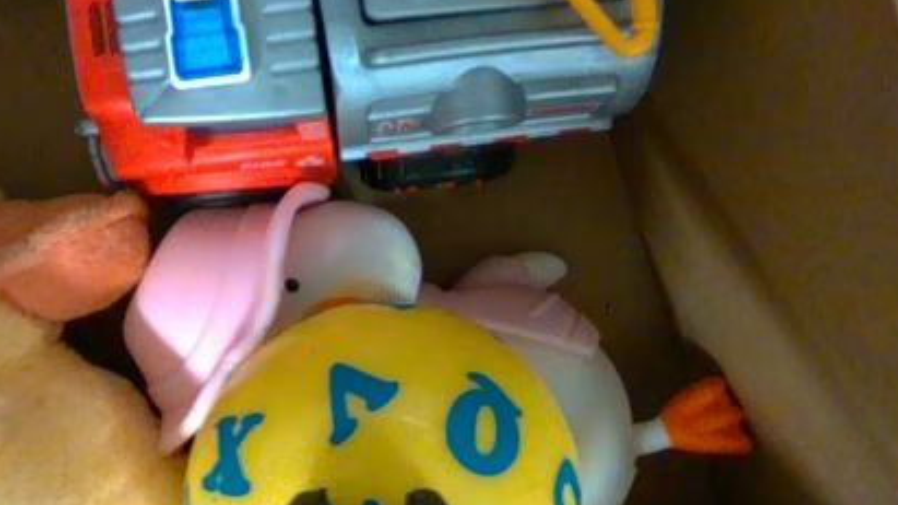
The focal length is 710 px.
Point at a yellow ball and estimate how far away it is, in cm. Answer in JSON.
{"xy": [383, 405], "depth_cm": 9.8}
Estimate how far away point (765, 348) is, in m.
0.134
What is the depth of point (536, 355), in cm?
13.3
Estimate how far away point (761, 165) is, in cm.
11.4
